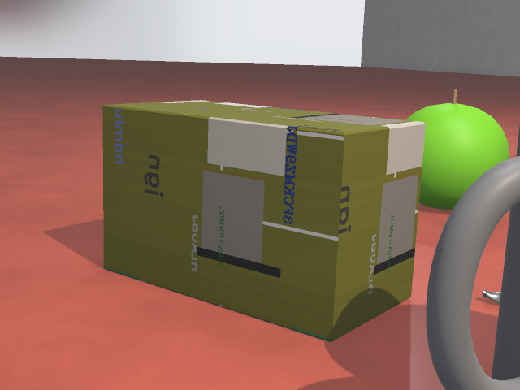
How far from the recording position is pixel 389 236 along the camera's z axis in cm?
28.6

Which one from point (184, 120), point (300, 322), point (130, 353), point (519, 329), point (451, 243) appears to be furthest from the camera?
point (184, 120)

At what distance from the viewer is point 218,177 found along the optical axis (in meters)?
0.284

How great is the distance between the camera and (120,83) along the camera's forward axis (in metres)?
1.930

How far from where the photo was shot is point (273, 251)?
27.2 cm

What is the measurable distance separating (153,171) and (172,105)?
0.041m

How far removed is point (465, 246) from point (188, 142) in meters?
0.160

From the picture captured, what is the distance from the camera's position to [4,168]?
0.589 meters

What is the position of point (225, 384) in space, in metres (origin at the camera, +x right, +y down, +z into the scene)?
(-0.011, 0.061, 0.226)

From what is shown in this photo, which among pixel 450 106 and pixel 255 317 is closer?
pixel 255 317

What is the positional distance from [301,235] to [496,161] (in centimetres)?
24.7

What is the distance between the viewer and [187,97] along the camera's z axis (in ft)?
4.931

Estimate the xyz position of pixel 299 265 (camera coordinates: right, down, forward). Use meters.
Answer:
(0.015, 0.026, 0.265)

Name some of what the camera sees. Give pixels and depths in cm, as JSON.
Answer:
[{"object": "box", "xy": [264, 209], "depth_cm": 27.2}]

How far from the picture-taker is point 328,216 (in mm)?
254

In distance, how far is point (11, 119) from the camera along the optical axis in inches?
37.38

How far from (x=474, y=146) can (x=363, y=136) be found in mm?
224

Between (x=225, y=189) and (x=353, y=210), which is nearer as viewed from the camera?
(x=353, y=210)
